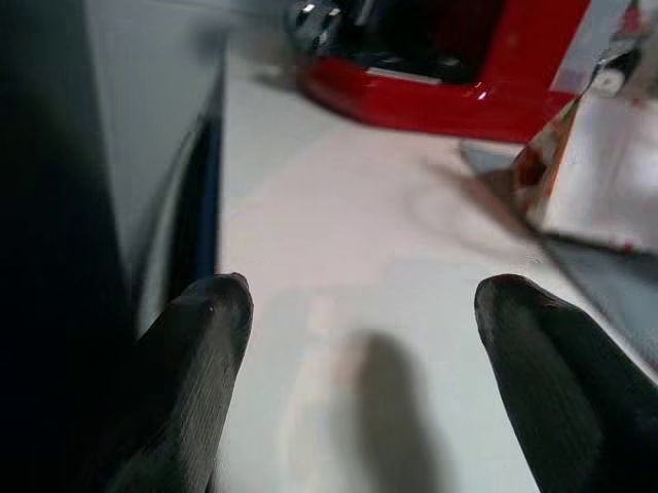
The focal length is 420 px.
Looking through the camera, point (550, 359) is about 2.8 in away.
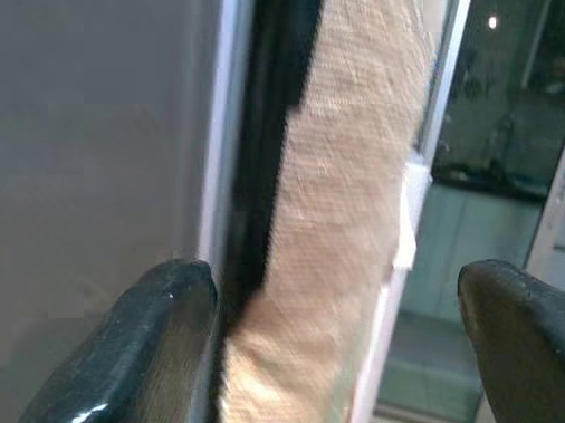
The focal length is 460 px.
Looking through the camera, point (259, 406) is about 4.5 in away.
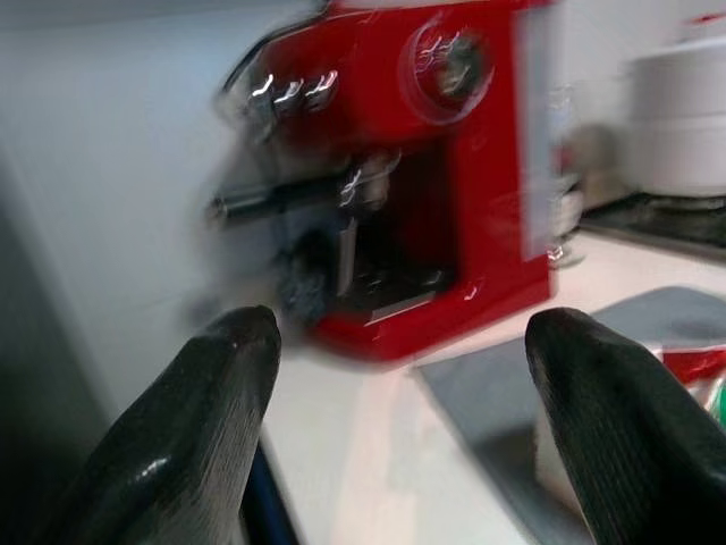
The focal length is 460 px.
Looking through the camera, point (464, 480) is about 11.0 in away.
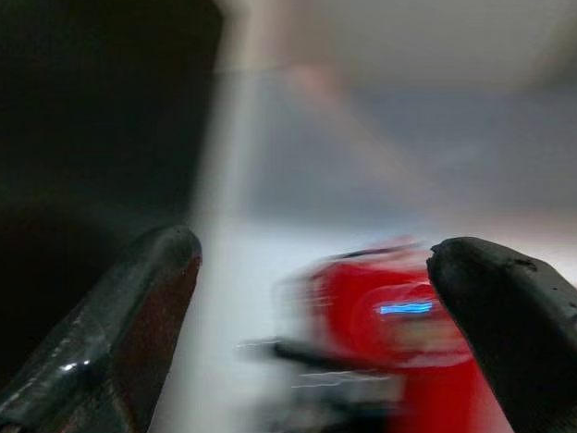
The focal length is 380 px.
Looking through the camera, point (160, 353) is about 2.9 in away.
